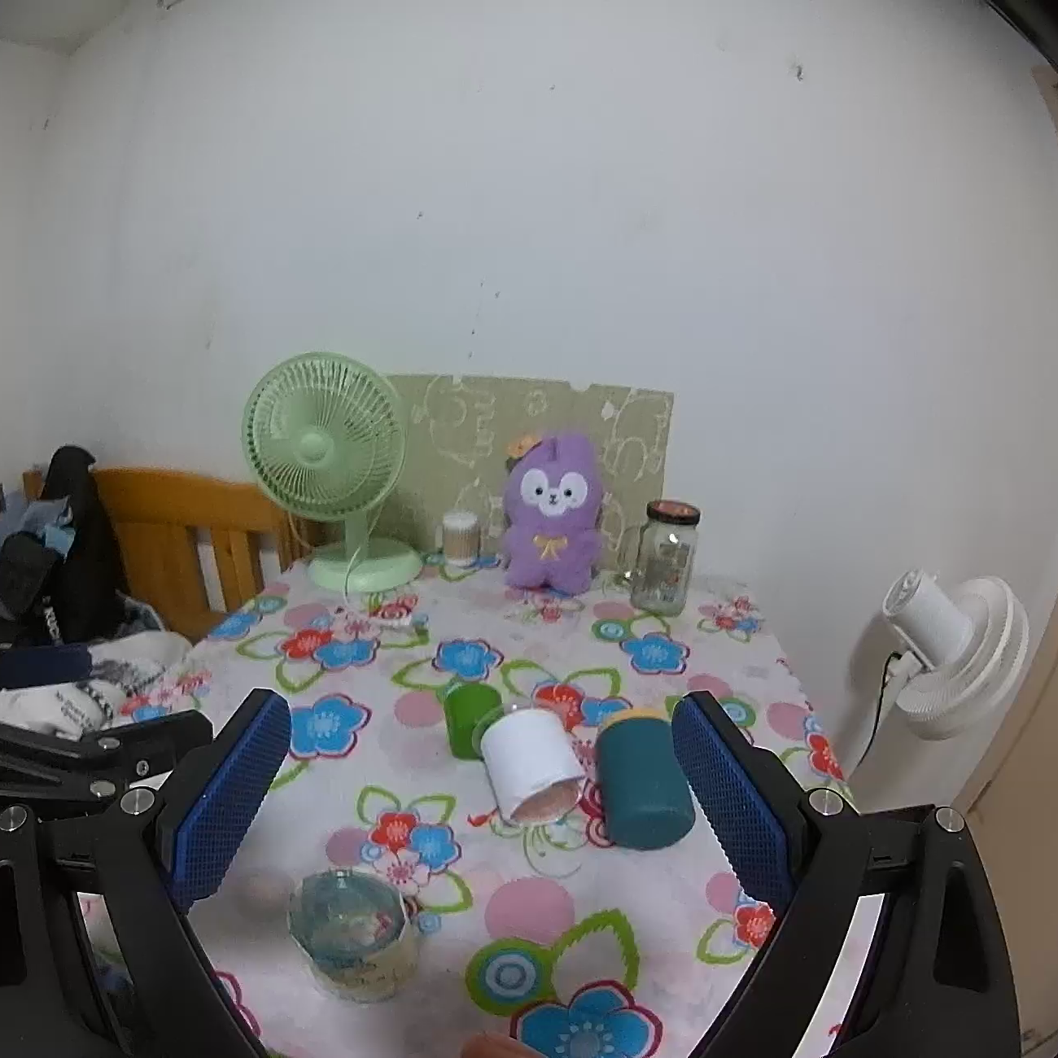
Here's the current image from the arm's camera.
Q1. The dark teal cylinder is the target. Which way does the green fan have to move in the image to reach it, right or left?
Options: left | right
A1. right

Q2. Which way must the dark teal cylinder move to reach the green cup, left or right?
Options: left | right
A2. left

Q3. in the photo, does the dark teal cylinder have to go down or up to get to the green fan?
Options: down | up
A3. up

